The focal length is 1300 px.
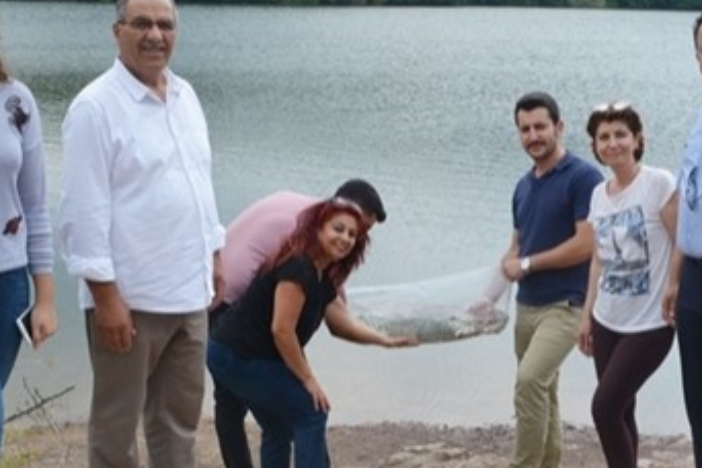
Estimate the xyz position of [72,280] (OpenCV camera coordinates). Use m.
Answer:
(-2.54, 0.42, 11.87)

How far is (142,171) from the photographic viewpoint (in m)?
4.69

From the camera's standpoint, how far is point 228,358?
548 cm

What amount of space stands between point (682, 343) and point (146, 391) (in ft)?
6.84

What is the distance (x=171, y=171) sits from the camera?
4.78m

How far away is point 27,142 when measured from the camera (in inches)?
169

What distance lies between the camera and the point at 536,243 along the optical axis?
233 inches

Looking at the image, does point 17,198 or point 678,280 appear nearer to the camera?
point 17,198

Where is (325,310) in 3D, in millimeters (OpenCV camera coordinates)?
(-110, 333, 5591)

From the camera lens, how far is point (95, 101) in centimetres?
460

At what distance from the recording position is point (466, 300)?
7328 millimetres

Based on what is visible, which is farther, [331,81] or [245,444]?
[331,81]

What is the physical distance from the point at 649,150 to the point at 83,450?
1318cm

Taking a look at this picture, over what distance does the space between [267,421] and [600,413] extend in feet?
4.75

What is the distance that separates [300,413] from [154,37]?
1.76 meters

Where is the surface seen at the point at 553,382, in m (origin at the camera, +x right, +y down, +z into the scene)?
(0.93, 0.69, 5.94)

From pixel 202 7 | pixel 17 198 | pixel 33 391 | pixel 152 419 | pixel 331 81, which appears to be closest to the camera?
pixel 17 198

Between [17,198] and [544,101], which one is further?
[544,101]

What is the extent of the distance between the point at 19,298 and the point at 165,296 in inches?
25.0

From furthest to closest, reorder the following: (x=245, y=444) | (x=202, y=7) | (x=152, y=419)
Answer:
1. (x=202, y=7)
2. (x=245, y=444)
3. (x=152, y=419)

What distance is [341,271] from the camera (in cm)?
552

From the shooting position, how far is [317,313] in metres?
5.48

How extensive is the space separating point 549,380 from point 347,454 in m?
2.90
